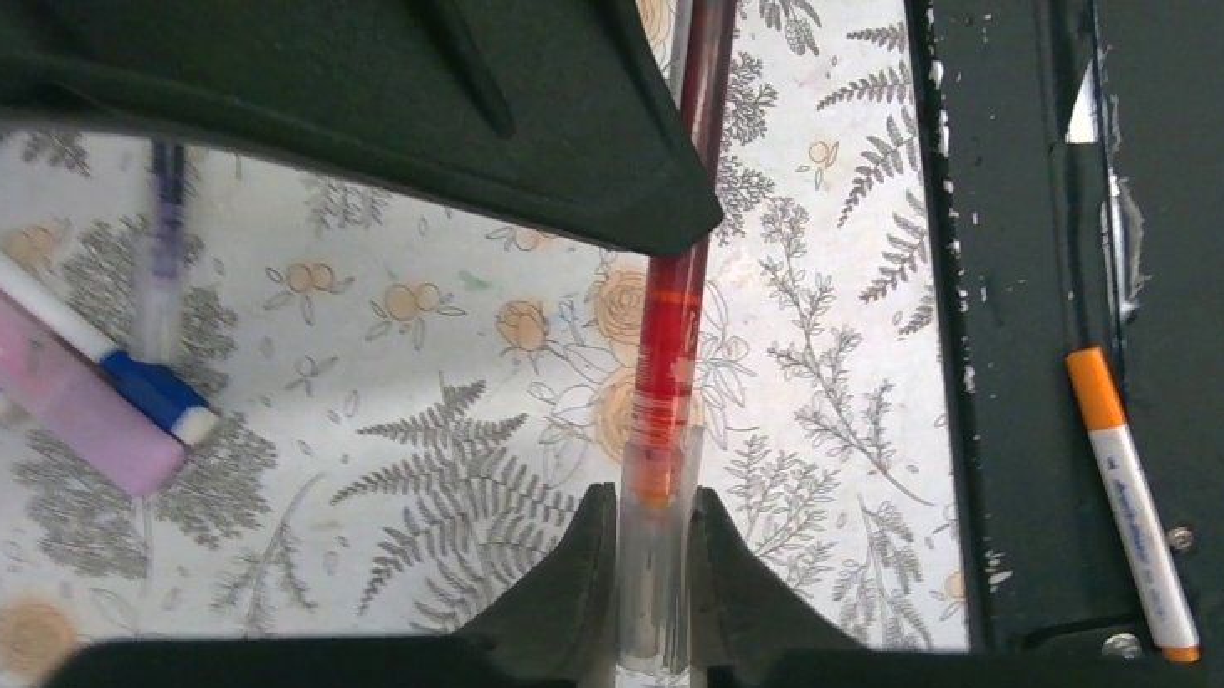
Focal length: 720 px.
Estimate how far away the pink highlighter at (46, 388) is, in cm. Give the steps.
True span ≈ 2.3 cm
Edge pixels: (29, 410), (75, 355)
Span in the image = √((75 − 29)² + (410 − 355)²) = 72 px
Depth = focal length × true span ÷ span in the image = 720 × 2.3 ÷ 72 = 23.0 cm
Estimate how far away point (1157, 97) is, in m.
0.267
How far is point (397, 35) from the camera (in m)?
0.082
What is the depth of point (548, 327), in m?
0.263
